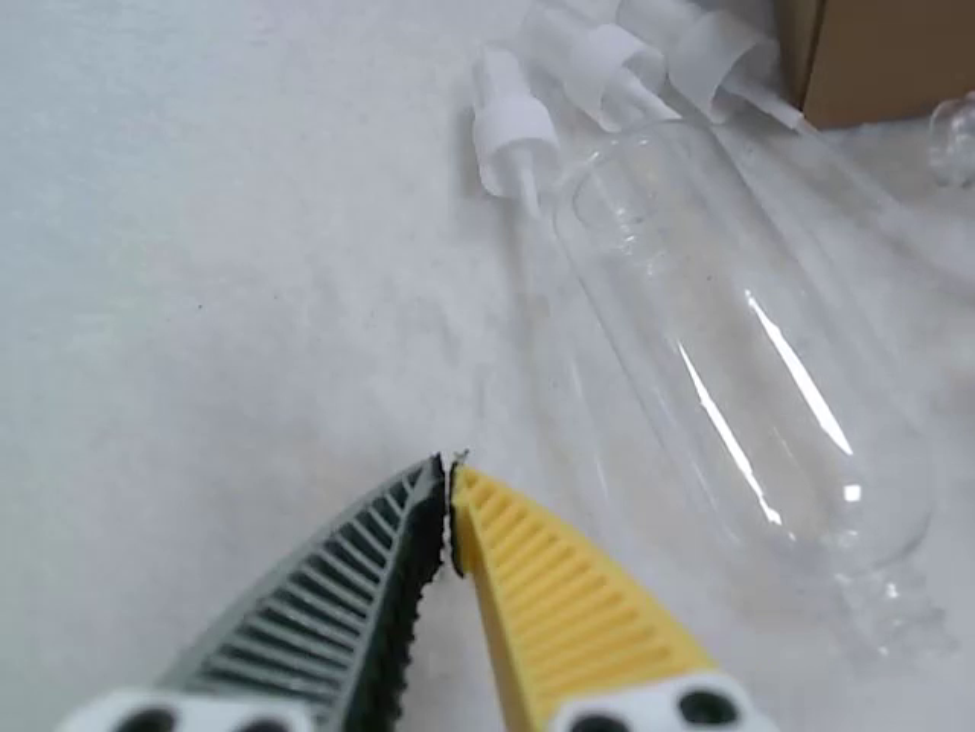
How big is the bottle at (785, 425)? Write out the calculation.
Physical size ≈ 13.7 cm
Opposite edges: (636, 133), (900, 648)
Size in pixels = √((900 - 636)² + (648 - 133)²) = 579 px
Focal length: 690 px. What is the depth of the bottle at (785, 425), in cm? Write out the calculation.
Distance from the camera = focal length × physical size / size in pixels = 690 × 13.7 / 579 = 16.3 cm
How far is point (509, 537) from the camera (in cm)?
11.2
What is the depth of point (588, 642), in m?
0.089
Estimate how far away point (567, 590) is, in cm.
9.9
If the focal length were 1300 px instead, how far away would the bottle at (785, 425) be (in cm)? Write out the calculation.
Distance from the camera = focal length × physical size / size in pixels = 1300 × 13.7 / 579 = 30.8 cm
